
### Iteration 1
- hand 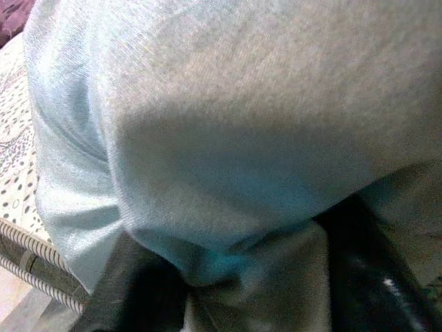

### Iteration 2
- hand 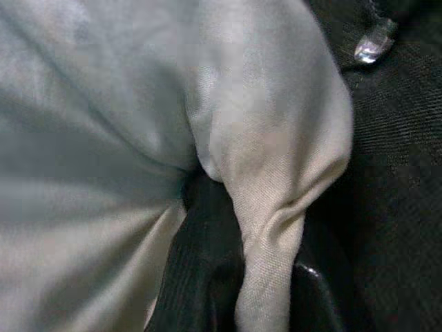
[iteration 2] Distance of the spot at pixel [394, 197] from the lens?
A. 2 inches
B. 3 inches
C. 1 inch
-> B
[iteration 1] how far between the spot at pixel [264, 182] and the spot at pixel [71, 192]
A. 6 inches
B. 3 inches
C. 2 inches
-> B
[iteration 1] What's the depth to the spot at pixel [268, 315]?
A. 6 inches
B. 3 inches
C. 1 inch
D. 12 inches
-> B
